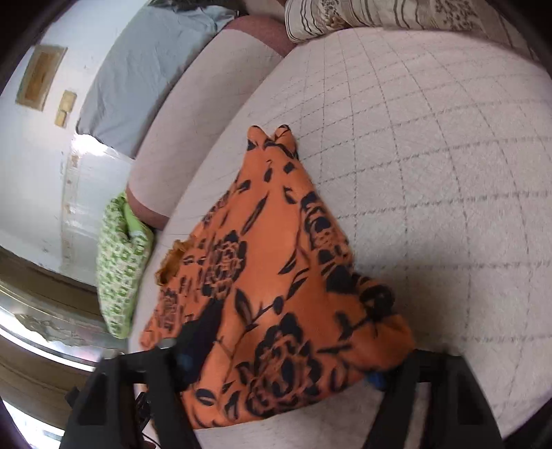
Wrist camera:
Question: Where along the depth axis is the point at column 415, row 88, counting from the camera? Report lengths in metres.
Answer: 0.119

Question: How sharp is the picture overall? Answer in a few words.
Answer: Somewhat soft and slightly blurry

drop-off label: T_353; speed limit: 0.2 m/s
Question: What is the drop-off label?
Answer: T_353

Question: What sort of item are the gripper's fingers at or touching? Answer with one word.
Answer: Fabric

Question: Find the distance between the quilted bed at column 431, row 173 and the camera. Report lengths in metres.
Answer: 0.103

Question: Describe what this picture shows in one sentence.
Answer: A wide-angle view from a gripper shows an orange cloth with a black floral pattern draped on a pale quilted bed, with pillows or cushions and a green patterned item further back.

